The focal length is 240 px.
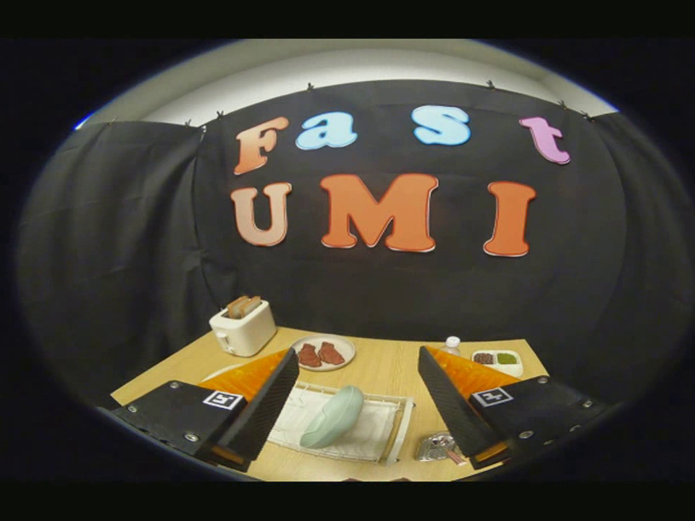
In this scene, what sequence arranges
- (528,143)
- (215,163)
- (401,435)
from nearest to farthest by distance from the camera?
(401,435) < (528,143) < (215,163)

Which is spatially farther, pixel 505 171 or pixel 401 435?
pixel 505 171

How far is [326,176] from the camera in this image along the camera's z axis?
2.457 feet

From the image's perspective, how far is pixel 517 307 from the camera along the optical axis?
2.166 feet

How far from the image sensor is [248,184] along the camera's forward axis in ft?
2.797

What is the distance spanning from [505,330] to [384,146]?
843 mm

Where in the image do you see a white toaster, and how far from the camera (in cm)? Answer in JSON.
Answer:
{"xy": [243, 330], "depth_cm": 57.2}

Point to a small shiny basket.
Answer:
[434,446]

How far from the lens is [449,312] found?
74.3 cm

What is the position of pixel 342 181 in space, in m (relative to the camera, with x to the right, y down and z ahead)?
(-0.016, -0.297, 0.736)

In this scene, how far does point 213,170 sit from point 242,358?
908mm

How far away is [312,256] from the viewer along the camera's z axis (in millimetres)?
843

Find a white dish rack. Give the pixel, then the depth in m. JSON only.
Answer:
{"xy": [381, 434], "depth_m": 0.347}

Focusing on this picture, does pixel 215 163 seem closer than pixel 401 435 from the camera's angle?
No

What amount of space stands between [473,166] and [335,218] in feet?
1.610

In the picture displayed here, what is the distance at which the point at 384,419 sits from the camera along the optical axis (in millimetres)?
392

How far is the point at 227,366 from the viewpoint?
0.563m

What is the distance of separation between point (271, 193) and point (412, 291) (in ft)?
2.128

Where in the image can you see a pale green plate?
(334,416)

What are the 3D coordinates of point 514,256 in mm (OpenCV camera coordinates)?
(539, -21, 632)

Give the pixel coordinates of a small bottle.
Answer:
[452, 344]

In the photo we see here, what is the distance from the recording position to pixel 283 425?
0.366 m
